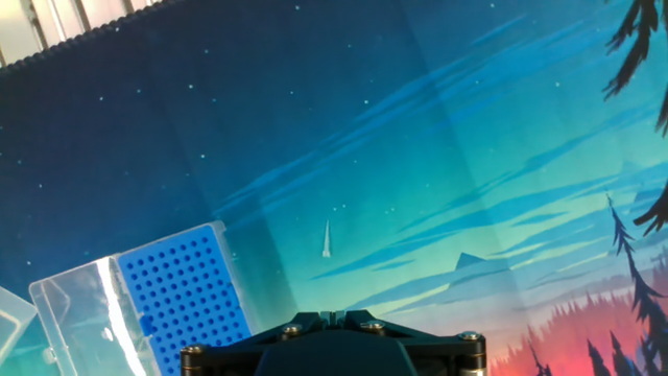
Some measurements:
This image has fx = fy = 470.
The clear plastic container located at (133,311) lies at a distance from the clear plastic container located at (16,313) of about 93mm.
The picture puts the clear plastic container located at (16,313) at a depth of 391mm.
